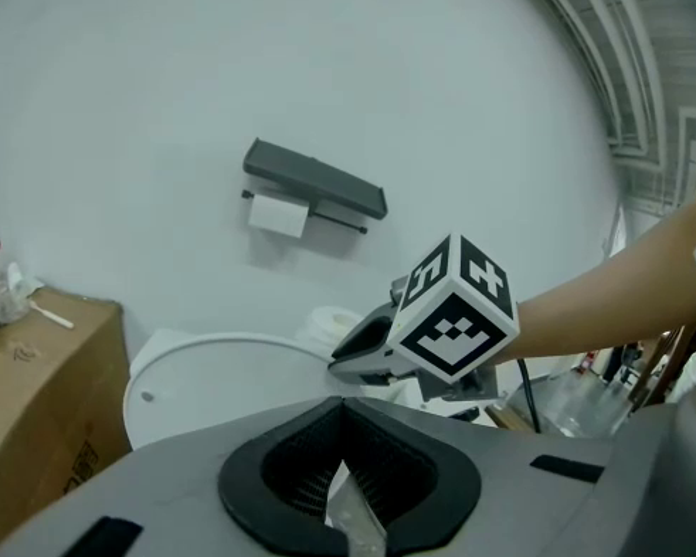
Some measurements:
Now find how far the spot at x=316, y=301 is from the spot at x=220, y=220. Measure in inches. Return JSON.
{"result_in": 11.6}

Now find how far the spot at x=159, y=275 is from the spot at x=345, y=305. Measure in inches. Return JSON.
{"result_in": 18.3}

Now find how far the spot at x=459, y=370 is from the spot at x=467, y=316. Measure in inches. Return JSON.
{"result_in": 1.8}

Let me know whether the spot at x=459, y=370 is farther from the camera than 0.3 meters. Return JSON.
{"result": false}

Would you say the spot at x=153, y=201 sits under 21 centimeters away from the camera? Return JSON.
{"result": false}

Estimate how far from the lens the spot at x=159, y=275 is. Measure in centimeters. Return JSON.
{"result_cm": 39.1}

